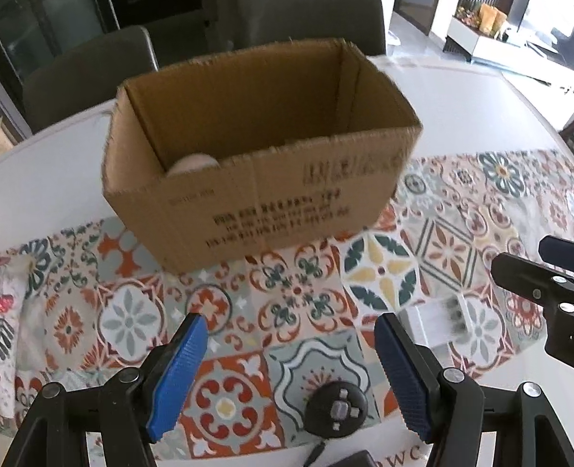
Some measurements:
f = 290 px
(1) From the camera, how far is the surface at (87, 308)? [centimeters] Leave out the unit.
Solution: 27.4
(2) Work out how far the surface at (230, 459) is from the open cardboard box located at (261, 185). [centimeters] Leave out the unit.
Solution: 24.3
(3) Quick one: the surface at (52, 275) or the surface at (320, 174), which is farther out from the camera?
Solution: surface at (52, 275)
(4) Quick one: the surface at (430, 262) or the open cardboard box located at (261, 185), which is farther out from the camera?
Solution: surface at (430, 262)
(5) Find the difference in distance from the camera, the surface at (156, 149) versus the surface at (230, 459). [centimeters] Leave out the unit.
Solution: 9.9
(6) I'm wondering how far the surface at (430, 262) is from the surface at (85, 69). [centimeters] Leave out the unit.
Solution: 71.0
